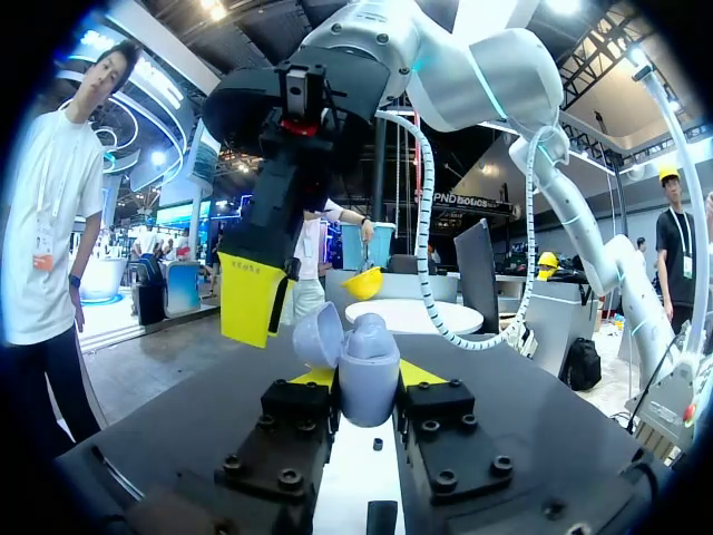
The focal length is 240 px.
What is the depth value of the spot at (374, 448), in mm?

It's about 198 millimetres away.

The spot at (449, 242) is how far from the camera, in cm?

Maybe 546.5 centimetres.

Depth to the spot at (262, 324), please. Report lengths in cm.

Close to 8.9 centimetres.

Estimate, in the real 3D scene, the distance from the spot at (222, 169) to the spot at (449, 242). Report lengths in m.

I get 6.249 metres.

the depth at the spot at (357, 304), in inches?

I'd estimate 45.9 inches.

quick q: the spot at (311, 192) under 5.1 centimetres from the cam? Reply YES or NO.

NO

